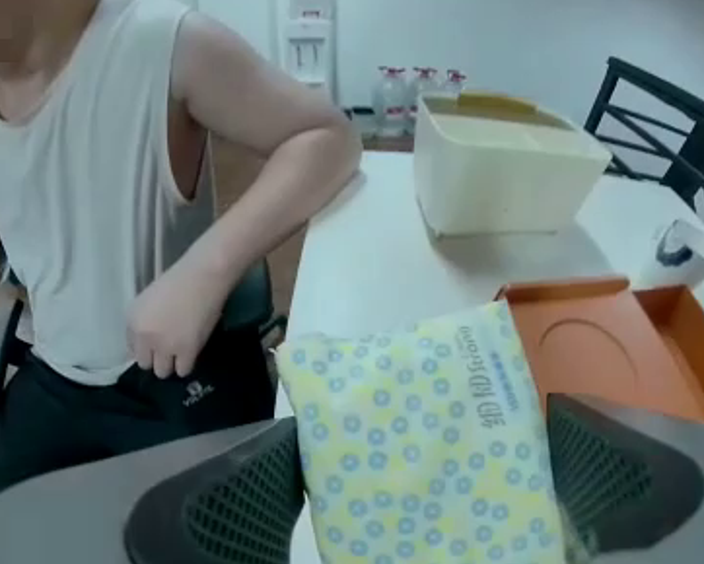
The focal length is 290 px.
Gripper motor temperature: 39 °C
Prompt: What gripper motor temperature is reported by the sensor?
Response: 39 °C

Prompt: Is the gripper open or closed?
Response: Open, around a patterned packet

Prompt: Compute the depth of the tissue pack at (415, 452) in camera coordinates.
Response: roughly 8 cm

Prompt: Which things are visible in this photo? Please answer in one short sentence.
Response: A person, a patterned soft packet, a pale bin, an orange container, clear bottles, a dark chair and a white table are visible.

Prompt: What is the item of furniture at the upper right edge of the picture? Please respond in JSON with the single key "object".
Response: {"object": "chair"}

